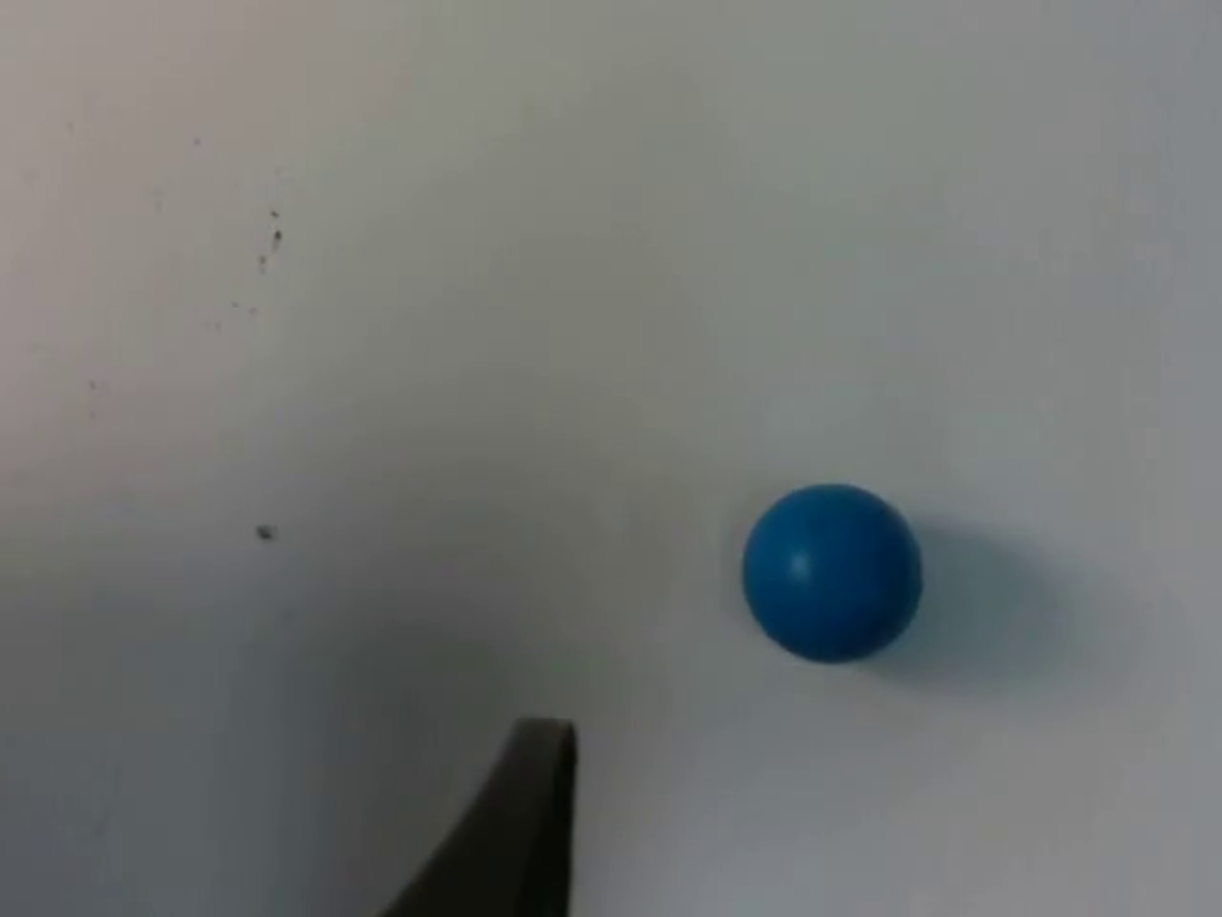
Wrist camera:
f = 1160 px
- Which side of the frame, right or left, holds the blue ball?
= right
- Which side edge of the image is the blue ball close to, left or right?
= right
